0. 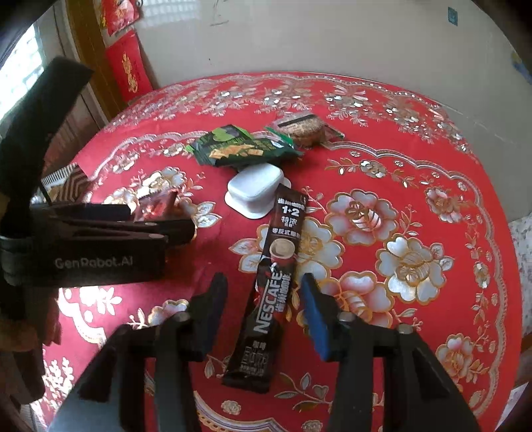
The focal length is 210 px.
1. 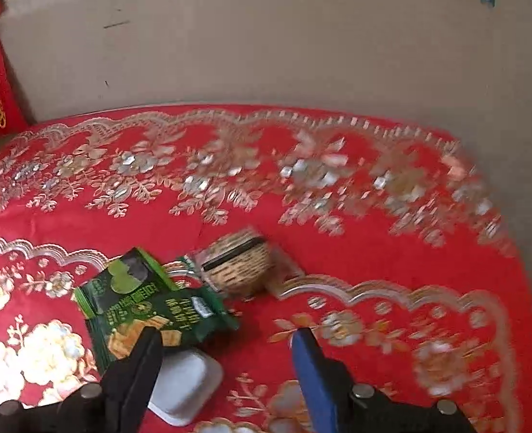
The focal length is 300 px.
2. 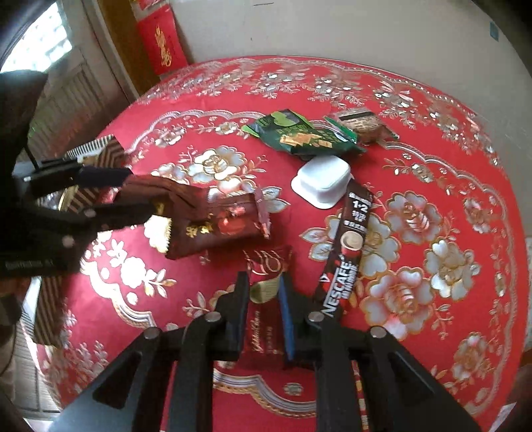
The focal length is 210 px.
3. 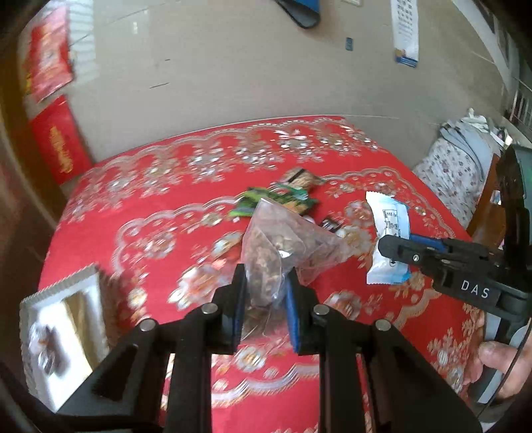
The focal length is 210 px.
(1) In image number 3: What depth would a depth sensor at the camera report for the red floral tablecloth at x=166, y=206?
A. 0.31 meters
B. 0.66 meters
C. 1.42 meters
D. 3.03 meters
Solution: A
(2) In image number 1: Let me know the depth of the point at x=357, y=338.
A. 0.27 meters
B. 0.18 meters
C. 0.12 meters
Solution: B
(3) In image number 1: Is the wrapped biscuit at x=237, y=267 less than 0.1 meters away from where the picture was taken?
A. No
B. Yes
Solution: A
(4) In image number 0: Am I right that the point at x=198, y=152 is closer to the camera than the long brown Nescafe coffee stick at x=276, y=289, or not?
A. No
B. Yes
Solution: A
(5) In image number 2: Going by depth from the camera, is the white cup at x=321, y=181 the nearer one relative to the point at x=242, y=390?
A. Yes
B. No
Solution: B
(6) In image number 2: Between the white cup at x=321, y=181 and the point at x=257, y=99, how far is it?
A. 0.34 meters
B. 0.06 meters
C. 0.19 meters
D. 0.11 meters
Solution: C
